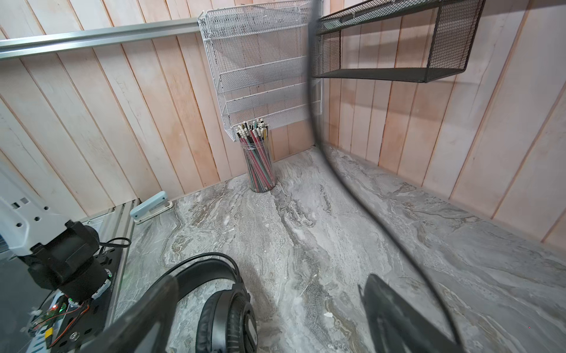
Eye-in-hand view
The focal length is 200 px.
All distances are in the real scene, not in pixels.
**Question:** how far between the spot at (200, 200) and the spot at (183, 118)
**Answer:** Approximately 25.6 cm

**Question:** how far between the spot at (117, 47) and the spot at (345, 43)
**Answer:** Approximately 64.6 cm

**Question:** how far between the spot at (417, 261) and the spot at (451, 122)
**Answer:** Approximately 30.2 cm

